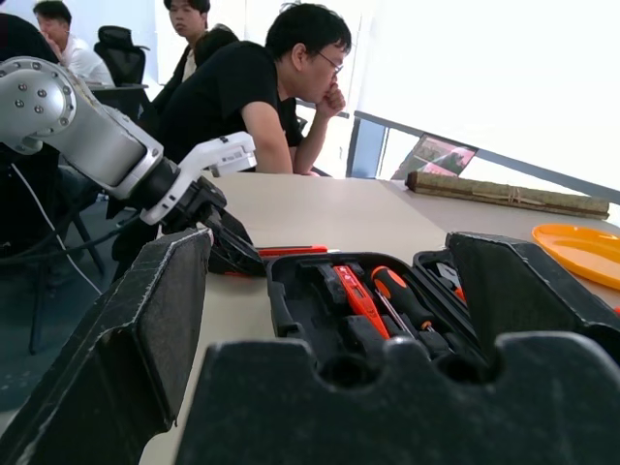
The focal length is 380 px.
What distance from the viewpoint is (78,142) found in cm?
28.6

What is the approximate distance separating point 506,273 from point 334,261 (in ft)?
0.98

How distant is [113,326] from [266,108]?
88.9 centimetres

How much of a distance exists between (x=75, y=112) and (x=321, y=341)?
0.807ft

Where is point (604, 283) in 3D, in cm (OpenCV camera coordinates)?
(34.6, 6.6, 44.5)

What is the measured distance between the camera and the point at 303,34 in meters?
0.97

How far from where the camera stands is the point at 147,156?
316mm

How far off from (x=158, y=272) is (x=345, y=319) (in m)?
0.24

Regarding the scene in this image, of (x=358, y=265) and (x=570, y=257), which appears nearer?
(x=358, y=265)

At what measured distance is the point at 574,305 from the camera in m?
0.06

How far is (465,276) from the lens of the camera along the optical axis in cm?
9.5

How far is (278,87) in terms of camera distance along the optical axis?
1.08m

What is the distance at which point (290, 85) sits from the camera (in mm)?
1066

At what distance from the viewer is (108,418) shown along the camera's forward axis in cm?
5.8

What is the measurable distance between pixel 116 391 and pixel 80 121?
0.28 meters

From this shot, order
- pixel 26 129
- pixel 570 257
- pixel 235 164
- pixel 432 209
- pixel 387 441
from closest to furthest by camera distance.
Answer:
pixel 387 441 → pixel 26 129 → pixel 235 164 → pixel 570 257 → pixel 432 209

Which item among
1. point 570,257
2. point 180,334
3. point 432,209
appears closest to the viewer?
point 180,334

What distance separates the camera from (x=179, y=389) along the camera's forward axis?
72 millimetres

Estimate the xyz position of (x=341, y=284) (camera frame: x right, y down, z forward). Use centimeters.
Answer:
(3.0, 4.9, 33.5)

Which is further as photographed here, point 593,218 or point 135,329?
point 593,218

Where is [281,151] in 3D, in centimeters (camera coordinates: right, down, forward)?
(-6.0, -17.4, 88.3)

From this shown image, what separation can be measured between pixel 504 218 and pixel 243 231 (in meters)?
0.48

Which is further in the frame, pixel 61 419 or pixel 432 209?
pixel 432 209
